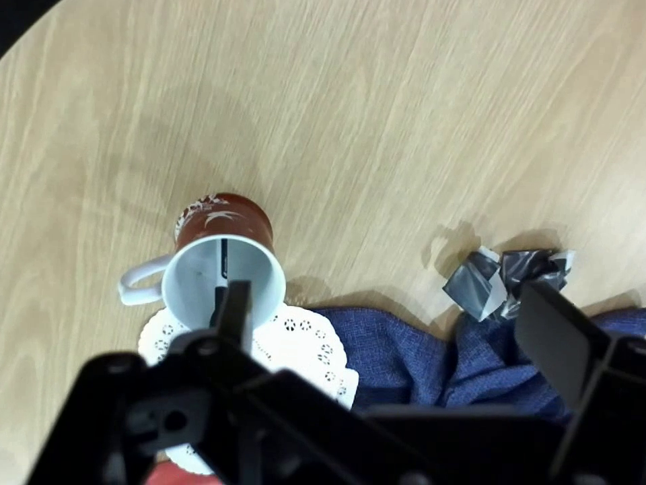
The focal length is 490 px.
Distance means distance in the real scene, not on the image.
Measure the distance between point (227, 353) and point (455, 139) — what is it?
395 millimetres

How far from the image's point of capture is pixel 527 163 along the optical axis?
486 millimetres

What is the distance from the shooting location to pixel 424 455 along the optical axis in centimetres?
8.4

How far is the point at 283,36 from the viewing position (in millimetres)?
392

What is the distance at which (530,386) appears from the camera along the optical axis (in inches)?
21.82

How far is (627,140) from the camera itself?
49.8 cm

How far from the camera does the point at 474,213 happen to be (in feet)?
1.63

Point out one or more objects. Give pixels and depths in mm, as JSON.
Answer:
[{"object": "crumpled black-grey wrapper", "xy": [482, 279], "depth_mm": 472}]

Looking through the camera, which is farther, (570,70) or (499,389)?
(499,389)

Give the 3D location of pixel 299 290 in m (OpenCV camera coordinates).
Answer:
(-0.024, 0.048, 0.493)

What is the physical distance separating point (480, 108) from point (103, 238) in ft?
1.17

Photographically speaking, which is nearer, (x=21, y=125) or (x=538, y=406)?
(x=21, y=125)

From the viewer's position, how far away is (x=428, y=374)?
0.53 m

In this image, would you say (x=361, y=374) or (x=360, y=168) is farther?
(x=361, y=374)

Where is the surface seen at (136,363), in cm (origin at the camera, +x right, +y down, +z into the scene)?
(-4.1, 2.6, 10.6)

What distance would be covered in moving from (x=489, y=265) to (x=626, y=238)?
0.585 ft

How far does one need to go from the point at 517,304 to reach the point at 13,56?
0.49 m

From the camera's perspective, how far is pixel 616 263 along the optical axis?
56.1cm
